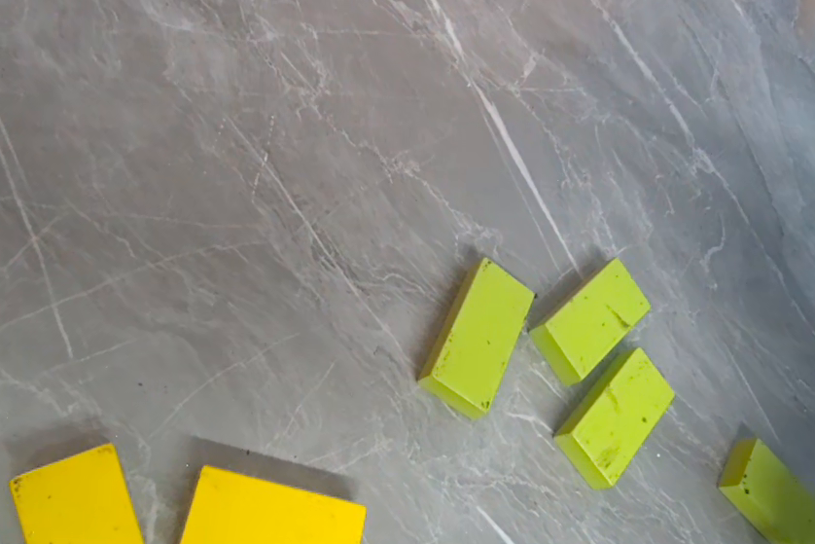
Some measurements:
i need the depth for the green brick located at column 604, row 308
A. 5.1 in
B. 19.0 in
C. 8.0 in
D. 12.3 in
D
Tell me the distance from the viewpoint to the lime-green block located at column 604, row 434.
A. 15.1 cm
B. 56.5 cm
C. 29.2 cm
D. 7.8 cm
C
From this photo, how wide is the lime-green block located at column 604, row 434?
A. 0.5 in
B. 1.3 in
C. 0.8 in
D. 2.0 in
B
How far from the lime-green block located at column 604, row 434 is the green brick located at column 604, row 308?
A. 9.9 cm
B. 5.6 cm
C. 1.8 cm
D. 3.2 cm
B
